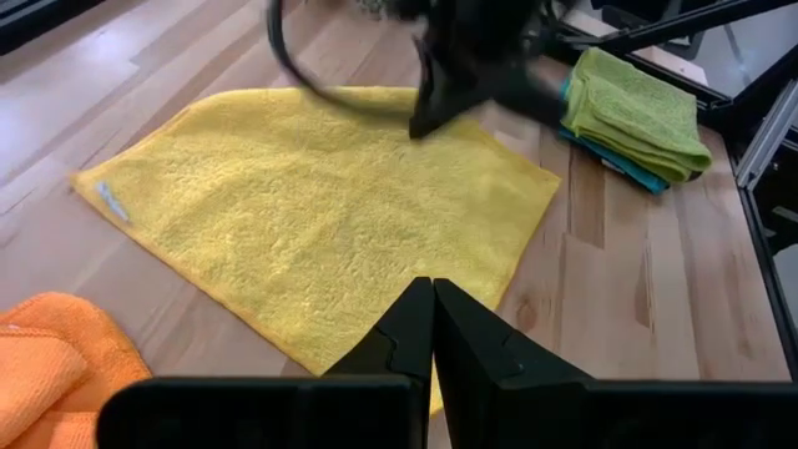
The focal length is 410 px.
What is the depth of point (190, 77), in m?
0.364
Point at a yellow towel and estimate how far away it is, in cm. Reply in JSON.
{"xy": [283, 197], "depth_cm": 32.0}
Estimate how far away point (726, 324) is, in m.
0.368
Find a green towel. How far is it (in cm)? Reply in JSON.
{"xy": [630, 111], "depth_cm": 42.9}
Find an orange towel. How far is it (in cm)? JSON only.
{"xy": [70, 361], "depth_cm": 21.4}
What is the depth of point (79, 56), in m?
0.343
